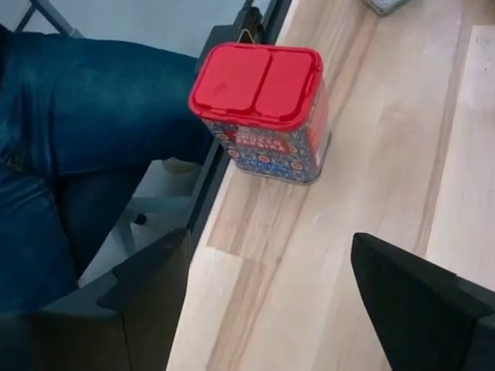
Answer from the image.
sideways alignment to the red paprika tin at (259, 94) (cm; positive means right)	-0.2
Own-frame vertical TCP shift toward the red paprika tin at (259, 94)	up
